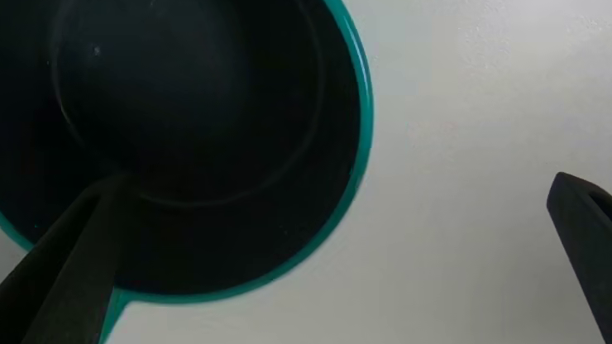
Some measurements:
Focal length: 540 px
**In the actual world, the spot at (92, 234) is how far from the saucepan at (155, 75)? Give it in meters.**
0.126 meters

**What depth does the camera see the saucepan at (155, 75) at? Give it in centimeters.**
20.9 centimeters

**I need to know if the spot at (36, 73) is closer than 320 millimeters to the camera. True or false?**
true

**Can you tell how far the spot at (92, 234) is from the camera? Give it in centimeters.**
9.5 centimeters

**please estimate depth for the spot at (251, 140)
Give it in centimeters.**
22.0 centimeters

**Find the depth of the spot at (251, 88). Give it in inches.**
8.4 inches

